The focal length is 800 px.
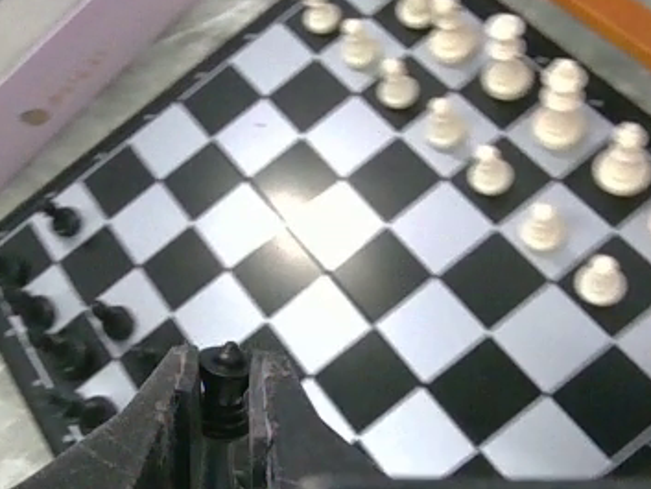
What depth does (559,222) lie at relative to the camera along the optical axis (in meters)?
0.316

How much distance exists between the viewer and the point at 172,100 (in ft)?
1.321

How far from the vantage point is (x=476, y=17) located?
37.9 cm

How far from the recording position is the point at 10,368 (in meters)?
0.361

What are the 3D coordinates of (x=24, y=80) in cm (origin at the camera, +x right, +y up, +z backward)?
(-15.3, 8.3, -39.7)

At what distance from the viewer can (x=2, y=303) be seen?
37.3cm

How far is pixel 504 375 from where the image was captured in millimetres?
306

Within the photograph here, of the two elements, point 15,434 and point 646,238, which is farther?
point 15,434

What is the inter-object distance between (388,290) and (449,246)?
31 mm

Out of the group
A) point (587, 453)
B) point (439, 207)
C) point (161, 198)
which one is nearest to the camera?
point (587, 453)

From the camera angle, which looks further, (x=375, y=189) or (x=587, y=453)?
(x=375, y=189)

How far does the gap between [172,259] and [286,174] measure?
65 millimetres

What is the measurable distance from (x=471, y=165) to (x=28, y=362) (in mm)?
216

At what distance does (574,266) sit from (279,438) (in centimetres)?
23.9

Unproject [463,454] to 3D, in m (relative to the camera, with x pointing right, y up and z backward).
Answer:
(0.050, -0.078, -0.297)

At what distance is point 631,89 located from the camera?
362 millimetres

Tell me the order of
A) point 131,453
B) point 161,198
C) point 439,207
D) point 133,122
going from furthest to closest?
point 133,122, point 161,198, point 439,207, point 131,453

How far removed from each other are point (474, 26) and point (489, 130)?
0.186 feet

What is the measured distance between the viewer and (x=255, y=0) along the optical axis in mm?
438

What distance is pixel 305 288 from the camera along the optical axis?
34.0 cm

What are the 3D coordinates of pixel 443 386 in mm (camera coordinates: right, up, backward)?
(44, -54, -309)

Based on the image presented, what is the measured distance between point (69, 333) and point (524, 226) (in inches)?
8.04
